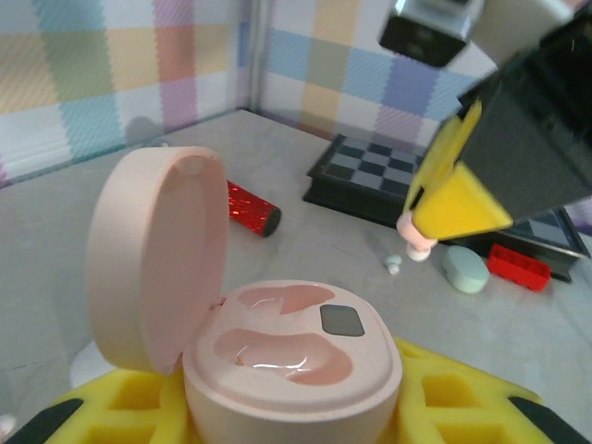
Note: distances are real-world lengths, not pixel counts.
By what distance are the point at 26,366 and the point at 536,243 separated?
53.0cm

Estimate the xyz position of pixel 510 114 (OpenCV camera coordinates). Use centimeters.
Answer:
(9.0, -4.5, 14.8)

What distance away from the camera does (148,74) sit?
1.953 feet

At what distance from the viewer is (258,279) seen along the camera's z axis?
38.0 centimetres

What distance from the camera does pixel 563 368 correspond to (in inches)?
13.24

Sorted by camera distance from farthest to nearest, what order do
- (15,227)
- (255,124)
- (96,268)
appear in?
1. (255,124)
2. (15,227)
3. (96,268)

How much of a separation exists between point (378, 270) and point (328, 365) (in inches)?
14.44

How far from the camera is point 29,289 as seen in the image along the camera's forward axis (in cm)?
32.9

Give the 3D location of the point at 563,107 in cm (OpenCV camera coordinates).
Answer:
(11.3, -4.8, 14.8)

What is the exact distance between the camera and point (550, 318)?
38.9cm

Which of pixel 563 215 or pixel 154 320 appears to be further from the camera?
pixel 563 215

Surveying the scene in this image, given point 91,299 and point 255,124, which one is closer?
point 91,299

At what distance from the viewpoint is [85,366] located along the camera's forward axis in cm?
25.1

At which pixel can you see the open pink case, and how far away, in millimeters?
(291, 355), 67 millimeters

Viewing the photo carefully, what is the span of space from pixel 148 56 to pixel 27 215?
12.53 inches

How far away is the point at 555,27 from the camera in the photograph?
157 millimetres

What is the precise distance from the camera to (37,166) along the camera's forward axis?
0.496m

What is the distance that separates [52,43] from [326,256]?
43.7 centimetres
